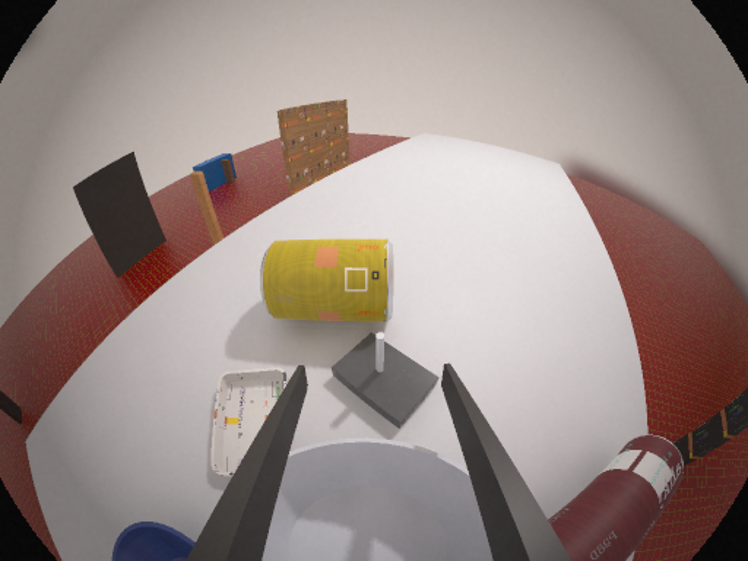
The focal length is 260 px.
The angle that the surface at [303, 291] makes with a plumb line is 27 deg.
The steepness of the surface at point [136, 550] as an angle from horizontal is 53 deg.
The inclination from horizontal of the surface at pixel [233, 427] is 0 deg.
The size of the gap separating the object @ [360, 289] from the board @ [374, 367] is 9mm.
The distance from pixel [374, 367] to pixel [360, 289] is 60mm.
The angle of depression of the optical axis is 41 deg.
